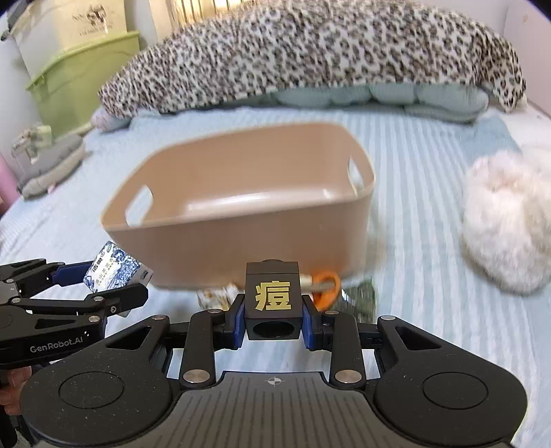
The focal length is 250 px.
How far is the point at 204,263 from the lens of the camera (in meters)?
0.256

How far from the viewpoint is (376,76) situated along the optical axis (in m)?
0.556

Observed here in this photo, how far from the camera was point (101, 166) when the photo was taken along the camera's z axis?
63.1cm

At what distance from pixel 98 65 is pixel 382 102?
1.379m

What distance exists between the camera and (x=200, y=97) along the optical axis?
2.479 ft

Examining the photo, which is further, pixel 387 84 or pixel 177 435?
pixel 387 84

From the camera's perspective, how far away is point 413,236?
1.027ft

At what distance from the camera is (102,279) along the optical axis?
0.585ft

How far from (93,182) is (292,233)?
0.637m

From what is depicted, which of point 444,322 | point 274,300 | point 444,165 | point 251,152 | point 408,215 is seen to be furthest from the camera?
point 444,165

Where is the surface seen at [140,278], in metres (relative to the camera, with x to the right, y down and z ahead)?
(-0.105, 0.028, 0.182)

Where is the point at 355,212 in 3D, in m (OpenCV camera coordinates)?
(0.070, -0.026, 0.213)

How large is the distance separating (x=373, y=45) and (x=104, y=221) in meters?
0.718

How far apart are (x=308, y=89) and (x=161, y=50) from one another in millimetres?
590

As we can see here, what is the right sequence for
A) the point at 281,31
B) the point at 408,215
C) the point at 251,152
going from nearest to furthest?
the point at 408,215 < the point at 251,152 < the point at 281,31

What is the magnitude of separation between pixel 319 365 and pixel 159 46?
1108 millimetres

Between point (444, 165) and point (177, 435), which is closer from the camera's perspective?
point (177, 435)

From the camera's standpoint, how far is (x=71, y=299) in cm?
31.2

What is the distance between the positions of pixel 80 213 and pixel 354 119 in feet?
2.395

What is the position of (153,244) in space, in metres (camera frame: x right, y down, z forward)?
(-0.120, 0.002, 0.238)

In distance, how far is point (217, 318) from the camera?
99 mm

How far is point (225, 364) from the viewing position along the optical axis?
0.238 metres

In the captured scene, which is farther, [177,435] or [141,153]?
[141,153]
